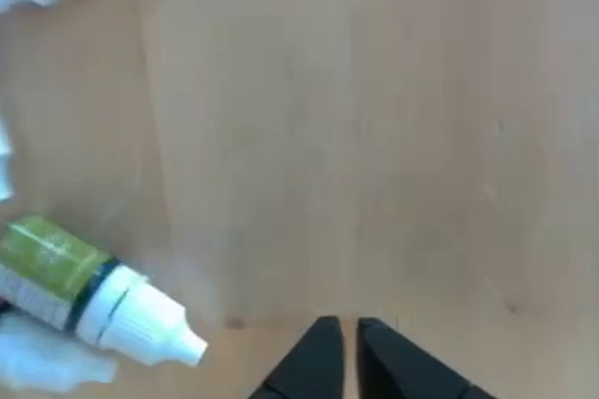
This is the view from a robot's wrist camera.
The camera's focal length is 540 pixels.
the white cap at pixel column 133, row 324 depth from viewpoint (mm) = 115
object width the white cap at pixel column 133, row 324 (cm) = 1.6
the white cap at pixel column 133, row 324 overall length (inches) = 1.0
